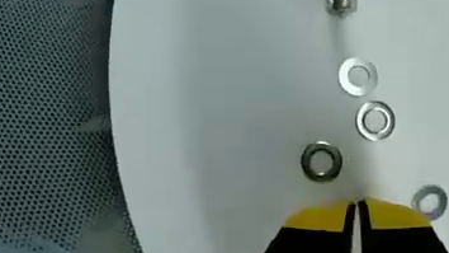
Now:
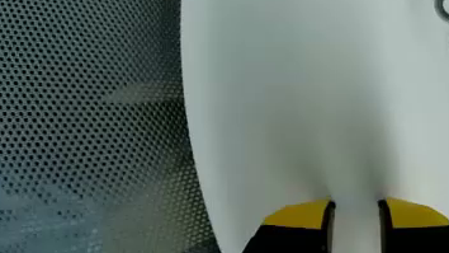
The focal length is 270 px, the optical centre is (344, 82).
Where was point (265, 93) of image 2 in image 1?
[178, 171]
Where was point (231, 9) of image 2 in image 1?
[146, 86]
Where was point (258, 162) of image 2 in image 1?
[179, 231]
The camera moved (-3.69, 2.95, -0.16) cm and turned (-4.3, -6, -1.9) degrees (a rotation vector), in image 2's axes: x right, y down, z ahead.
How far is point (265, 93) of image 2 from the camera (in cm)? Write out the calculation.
Match in image 1: (178, 171)
Lens distortion: too large to triangulate
Depth ~ 13.1 cm
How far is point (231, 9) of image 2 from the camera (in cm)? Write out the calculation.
Match in image 1: (146, 86)
Lens distortion: too large to triangulate
Depth ~ 13.7 cm
